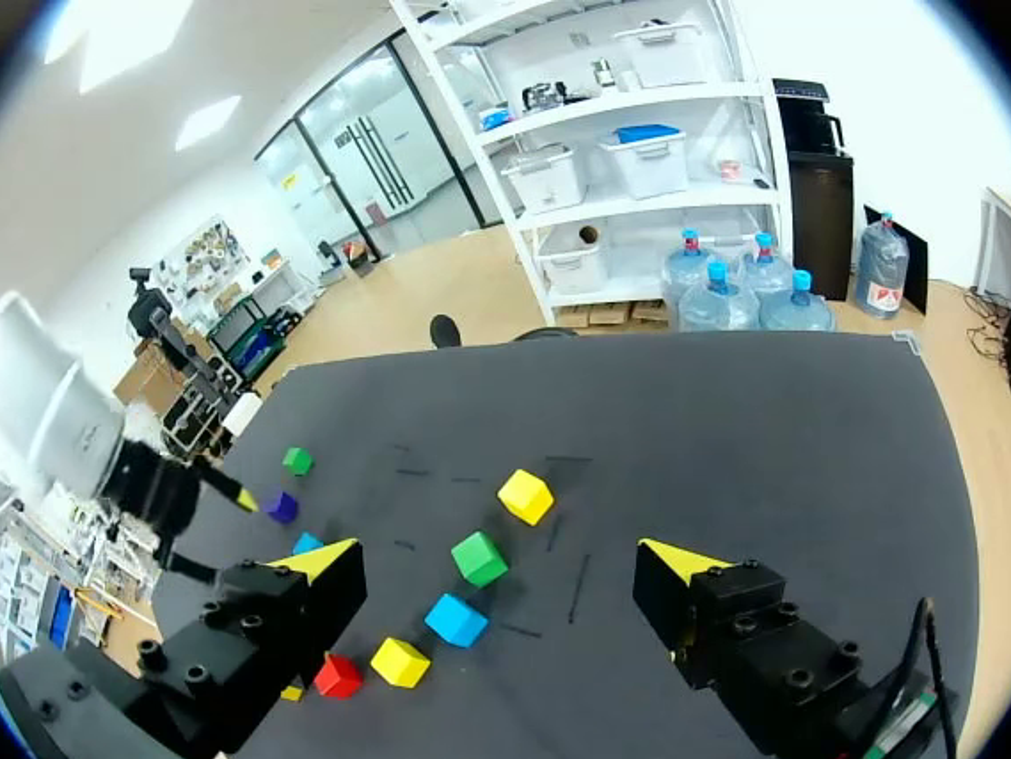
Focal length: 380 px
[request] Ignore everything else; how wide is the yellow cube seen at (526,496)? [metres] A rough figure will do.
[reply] My estimate is 0.04 metres.
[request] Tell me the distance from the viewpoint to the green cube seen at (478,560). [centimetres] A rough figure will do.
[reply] Depth: 27 centimetres.
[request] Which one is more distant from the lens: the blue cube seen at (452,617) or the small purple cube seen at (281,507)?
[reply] The small purple cube is further away.
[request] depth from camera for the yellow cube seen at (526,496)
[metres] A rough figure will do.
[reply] Depth: 0.30 metres.
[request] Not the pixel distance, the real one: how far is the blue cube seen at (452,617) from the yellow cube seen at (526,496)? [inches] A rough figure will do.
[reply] About 4 inches.
